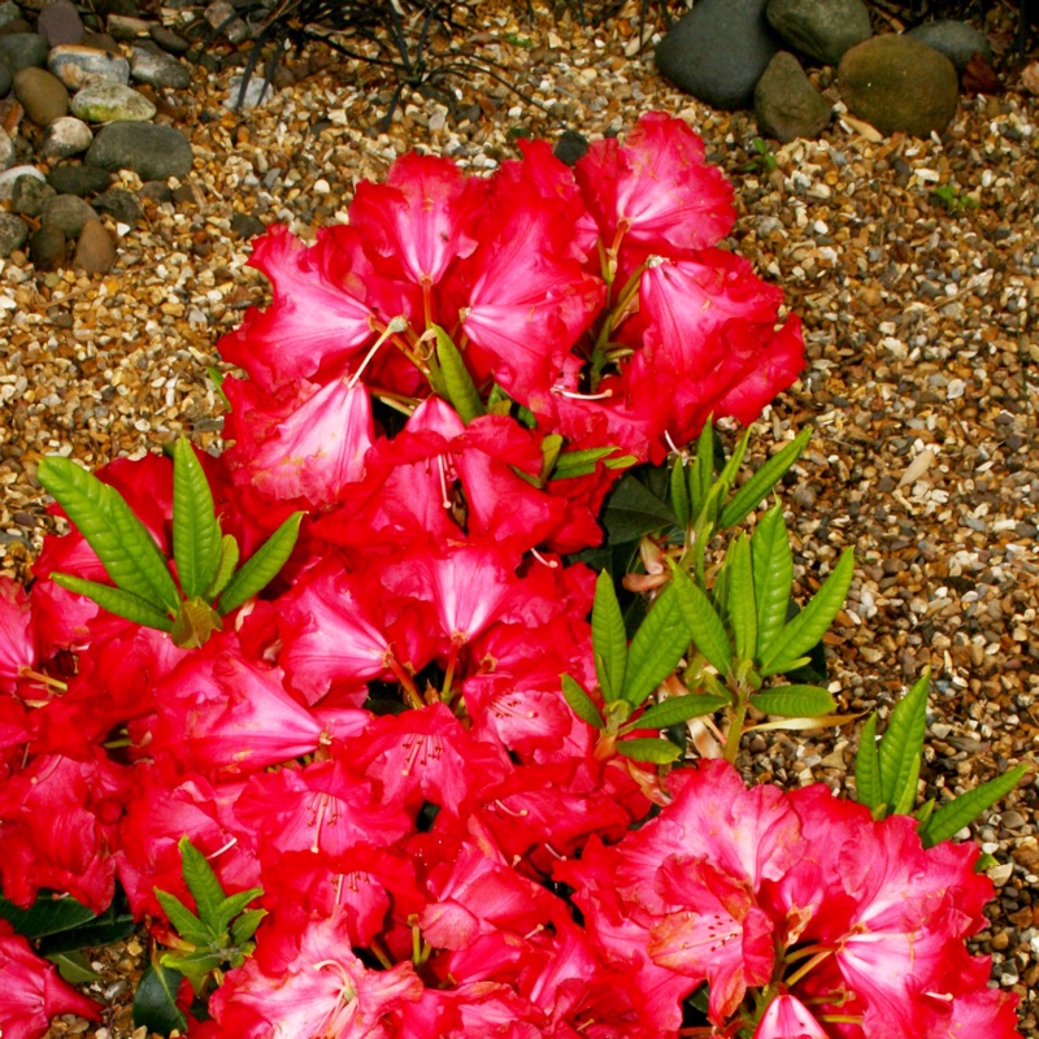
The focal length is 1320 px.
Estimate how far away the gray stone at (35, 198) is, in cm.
303.3
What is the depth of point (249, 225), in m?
3.121
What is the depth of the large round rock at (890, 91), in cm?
350.6
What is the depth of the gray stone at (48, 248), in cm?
298.0
